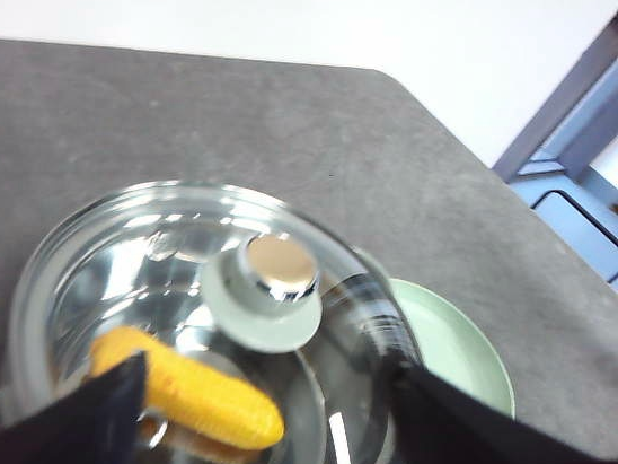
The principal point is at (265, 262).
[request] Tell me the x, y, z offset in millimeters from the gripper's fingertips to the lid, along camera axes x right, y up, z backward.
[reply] (-3, 11, -118)
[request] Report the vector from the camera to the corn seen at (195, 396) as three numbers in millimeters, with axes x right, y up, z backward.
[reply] (-41, -78, -298)
